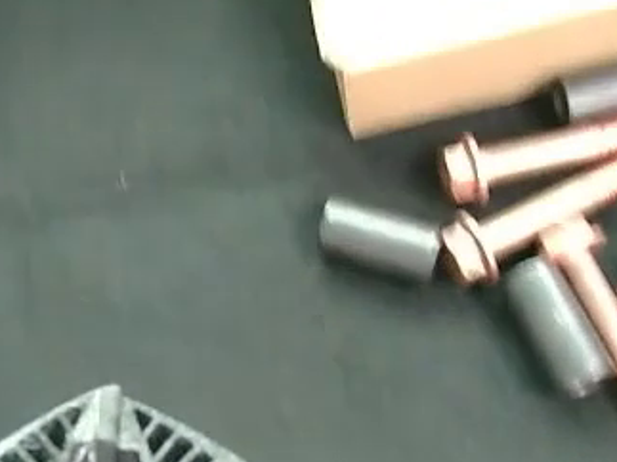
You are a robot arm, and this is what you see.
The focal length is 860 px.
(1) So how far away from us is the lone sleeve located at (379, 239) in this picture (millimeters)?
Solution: 252 millimeters
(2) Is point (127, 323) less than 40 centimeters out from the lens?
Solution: yes
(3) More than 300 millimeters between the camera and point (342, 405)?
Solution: no
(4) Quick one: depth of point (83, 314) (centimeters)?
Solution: 26.4 centimeters
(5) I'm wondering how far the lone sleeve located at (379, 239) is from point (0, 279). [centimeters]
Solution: 12.2 centimeters
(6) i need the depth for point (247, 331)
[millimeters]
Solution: 257 millimeters
